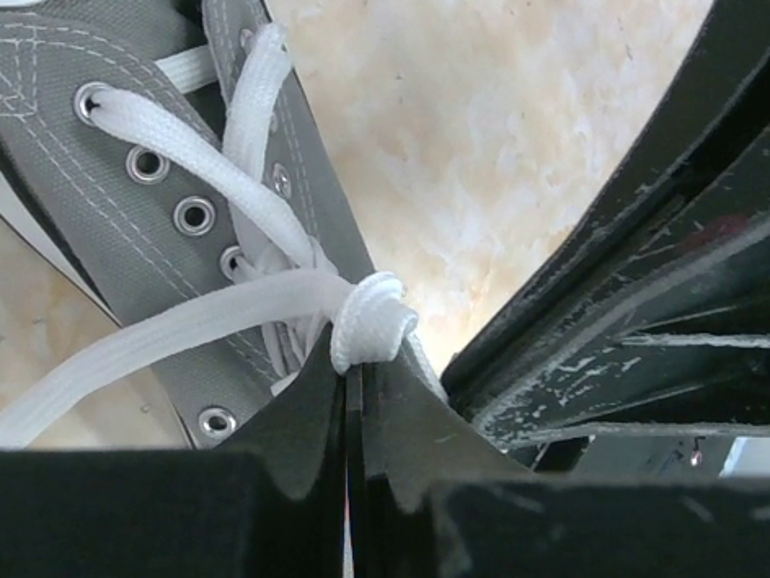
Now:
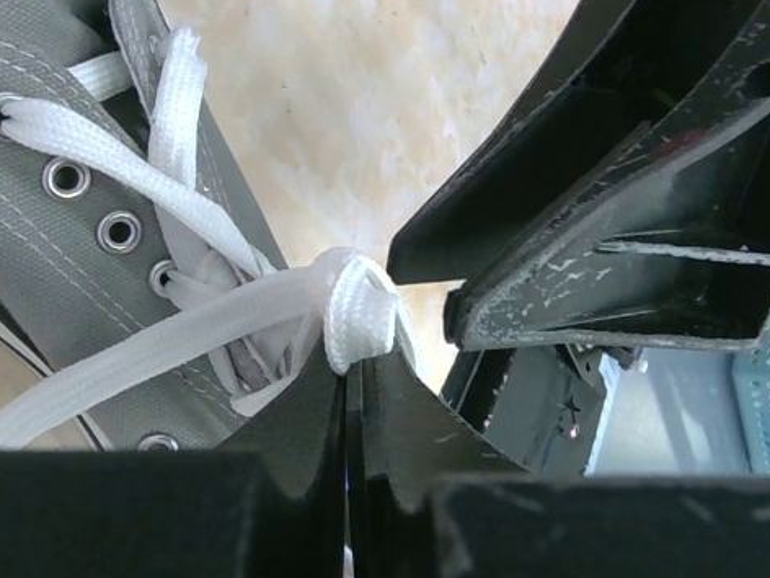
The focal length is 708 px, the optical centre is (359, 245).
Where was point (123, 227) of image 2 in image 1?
[198, 212]
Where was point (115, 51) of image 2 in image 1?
[204, 44]
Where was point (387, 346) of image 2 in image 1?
moved
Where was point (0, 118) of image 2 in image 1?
[91, 106]
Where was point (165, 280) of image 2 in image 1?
[233, 264]
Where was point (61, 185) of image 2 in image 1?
[143, 169]
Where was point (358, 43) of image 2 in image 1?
[484, 34]
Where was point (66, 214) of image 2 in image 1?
[145, 196]
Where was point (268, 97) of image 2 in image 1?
[380, 87]
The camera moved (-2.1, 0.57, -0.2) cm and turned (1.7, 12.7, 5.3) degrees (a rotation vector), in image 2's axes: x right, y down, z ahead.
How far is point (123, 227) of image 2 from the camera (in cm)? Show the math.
Same point in image 1: (198, 212)
Lens distortion: small
With the camera's turn undone = (198, 212) rotated by (-1.7, -12.7, -5.3) degrees = (20, 255)
Shift in x = 20 - 123 = -103 px
Pixels from centre = 20 - 359 = -339 px
Depth = (focal length * move right - pixels from centre * move ahead) / shift = (708 * (-2.1) - (-339) * (-0.2)) / (-103) = (-1486.8 - 67.8) / (-103) = -1554.6 / (-103) = 15.1 cm
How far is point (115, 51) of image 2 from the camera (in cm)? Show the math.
Same point in image 1: (204, 44)
Lens distortion: small
With the camera's turn undone = (204, 44) rotated by (-1.7, -12.7, -5.3) degrees = (11, 75)
Shift in x = 11 - 115 = -104 px
Pixels from centre = 11 - 359 = -348 px
Depth = (focal length * move right - pixels from centre * move ahead) / shift = (708 * (-2.1) - (-348) * (-0.2)) / (-104) = (-1486.8 - 69.6) / (-104) = -1556.4 / (-104) = 15.0 cm
